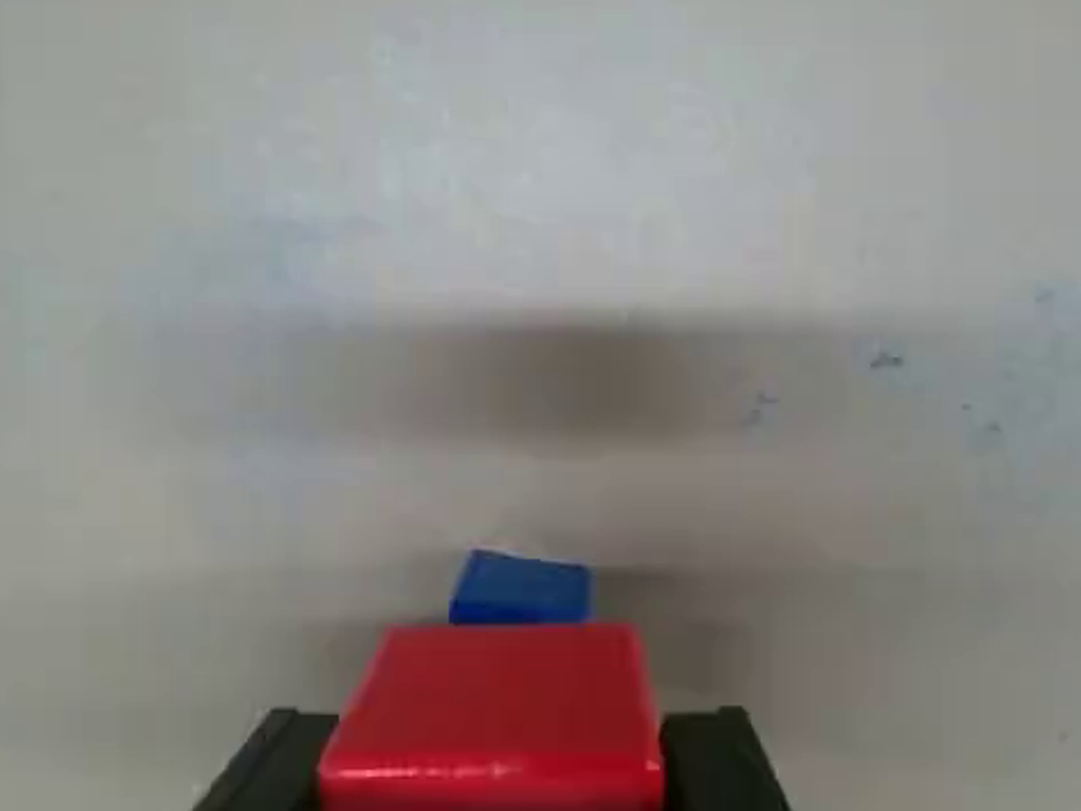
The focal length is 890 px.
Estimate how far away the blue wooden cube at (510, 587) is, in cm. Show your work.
Physical size ~ 3.3 cm
Edge pixels: (454, 587), (594, 587)
Apparent size = 594 - 454 = 140 px
Depth = focal length * physical size / apparent size = 890 * 3.3 / 140 = 21.0 cm
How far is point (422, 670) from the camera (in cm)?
14.6
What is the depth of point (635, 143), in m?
0.204
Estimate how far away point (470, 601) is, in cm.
20.2
